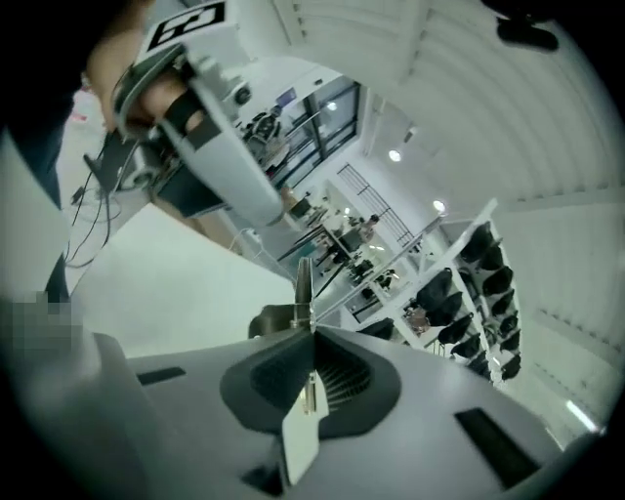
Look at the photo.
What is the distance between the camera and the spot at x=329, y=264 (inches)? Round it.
Approx. 134 in.
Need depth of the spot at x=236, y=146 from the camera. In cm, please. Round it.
Approx. 7 cm.
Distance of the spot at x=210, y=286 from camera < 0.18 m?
No.
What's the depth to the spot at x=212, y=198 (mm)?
Approx. 98 mm.
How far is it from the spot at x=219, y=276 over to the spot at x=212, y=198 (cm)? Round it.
Approx. 36 cm.
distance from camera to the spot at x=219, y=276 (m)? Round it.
Approx. 0.38 m.
